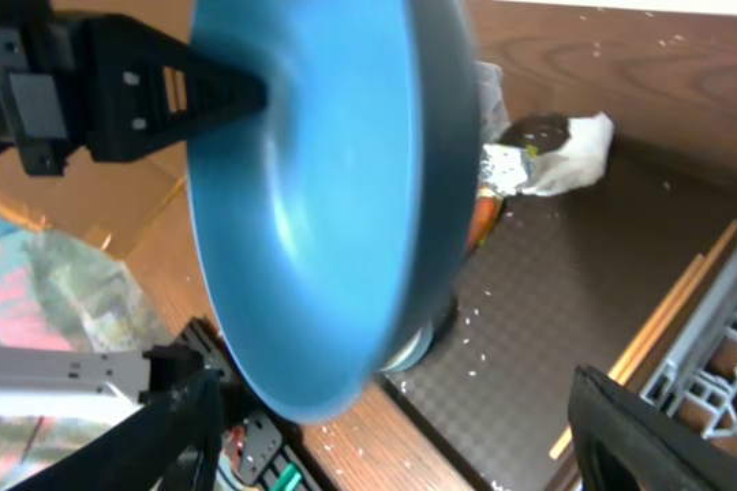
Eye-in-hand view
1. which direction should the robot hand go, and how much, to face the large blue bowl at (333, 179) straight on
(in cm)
3.4 left, 1.0 up
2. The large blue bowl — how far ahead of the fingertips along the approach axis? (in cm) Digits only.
13.8
